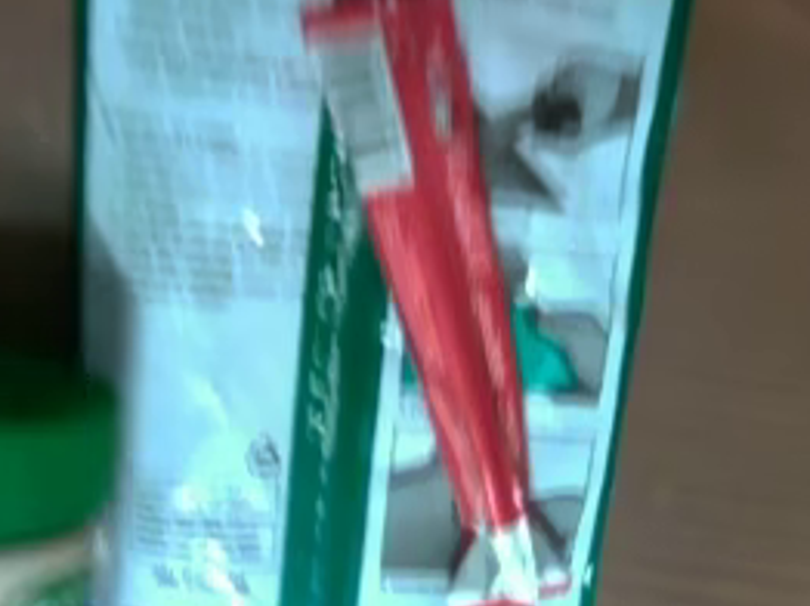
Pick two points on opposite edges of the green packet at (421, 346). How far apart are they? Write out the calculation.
Physical span ~ 12.9 cm
Endpoints: (88, 338), (629, 352)
Span in pixels = sqrt((629 - 88)**2 + (352 - 338)**2) = 541 px
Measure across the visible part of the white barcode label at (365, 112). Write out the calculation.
Physical span ~ 3.3 cm
Endpoints: (347, 36), (383, 189)
Span in pixels = sqrt((383 - 347)**2 + (189 - 36)**2) = 157 px
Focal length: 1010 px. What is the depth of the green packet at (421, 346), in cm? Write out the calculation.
Distance = focal length * physical span / span in pixels = 1010 * 12.9 / 541 = 24.1 cm
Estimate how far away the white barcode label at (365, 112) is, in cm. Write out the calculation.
Distance = focal length * physical span / span in pixels = 1010 * 3.3 / 157 = 21.2 cm
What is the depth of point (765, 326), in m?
0.271
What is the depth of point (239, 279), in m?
0.227
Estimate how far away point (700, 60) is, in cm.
24.8
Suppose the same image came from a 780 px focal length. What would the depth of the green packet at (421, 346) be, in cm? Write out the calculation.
Distance = focal length * physical span / span in pixels = 780 * 12.9 / 541 = 18.6 cm
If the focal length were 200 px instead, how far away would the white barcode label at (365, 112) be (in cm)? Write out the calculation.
Distance = focal length * physical span / span in pixels = 200 * 3.3 / 157 = 4.2 cm
